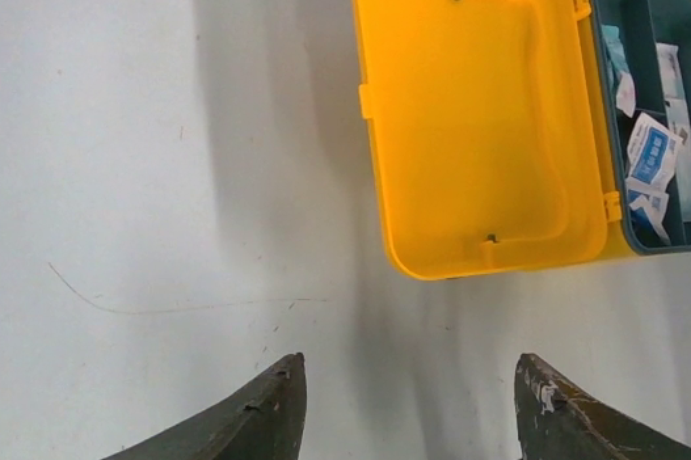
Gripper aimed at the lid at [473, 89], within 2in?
no
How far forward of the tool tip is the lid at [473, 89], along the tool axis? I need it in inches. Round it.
Roughly 11in.
